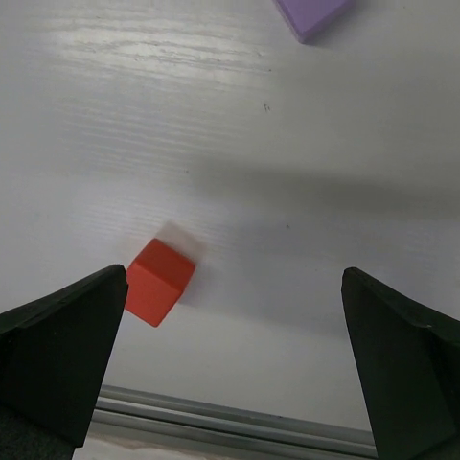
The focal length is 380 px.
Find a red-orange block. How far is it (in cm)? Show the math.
Location: (160, 272)
Opposite edges: (134, 314), (175, 250)
Span in the image = sqrt((175 - 134)^2 + (314 - 250)^2) = 76 px
Actual span: about 4.0 cm
Distance from the camera = focal length * actual span / span in the image = 380 * 4.0 / 76 = 20.0 cm
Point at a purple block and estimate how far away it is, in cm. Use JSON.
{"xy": [308, 16], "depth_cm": 14.0}
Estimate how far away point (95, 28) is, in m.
0.18
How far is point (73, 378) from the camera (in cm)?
10.5
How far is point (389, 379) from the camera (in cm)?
9.9
